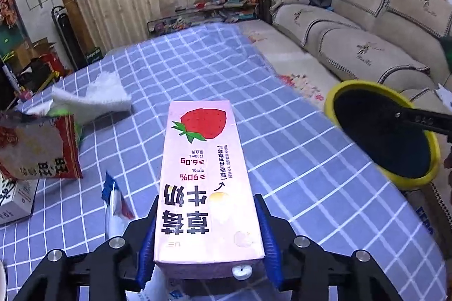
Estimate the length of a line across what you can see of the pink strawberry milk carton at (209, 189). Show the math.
Real size ≈ 4.7 cm
Endpoints: (159, 189), (251, 189)
Apparent size = 251 - 159 = 92 px
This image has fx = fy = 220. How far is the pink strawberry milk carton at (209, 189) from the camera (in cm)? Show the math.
Distance = focal length × real size / apparent size = 220 × 4.7 / 92 = 11.2 cm
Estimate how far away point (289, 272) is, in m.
0.06
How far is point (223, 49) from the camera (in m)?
0.33
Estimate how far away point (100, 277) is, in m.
0.06
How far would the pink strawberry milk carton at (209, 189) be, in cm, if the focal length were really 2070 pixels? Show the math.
Distance = focal length × real size / apparent size = 2070 × 4.7 / 92 = 105.8 cm
